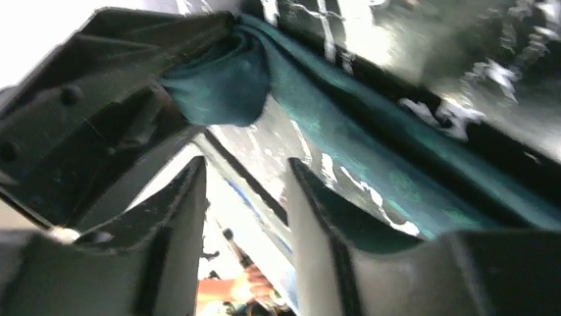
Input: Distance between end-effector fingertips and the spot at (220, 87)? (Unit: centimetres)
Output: Approximately 4.2 centimeters.
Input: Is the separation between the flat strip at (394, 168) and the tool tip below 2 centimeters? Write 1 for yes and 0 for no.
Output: 0
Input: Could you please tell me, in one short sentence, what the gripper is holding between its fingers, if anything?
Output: The gripper does not appear to be holding anything between its fingers.
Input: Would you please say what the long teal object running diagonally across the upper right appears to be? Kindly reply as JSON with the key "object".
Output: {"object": "a long teal strip or band, folded over at one end"}
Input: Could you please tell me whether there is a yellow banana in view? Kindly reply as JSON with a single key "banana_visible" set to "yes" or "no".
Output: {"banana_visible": "no"}
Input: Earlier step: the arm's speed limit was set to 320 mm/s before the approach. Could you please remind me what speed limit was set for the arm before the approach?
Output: 320 mm/s
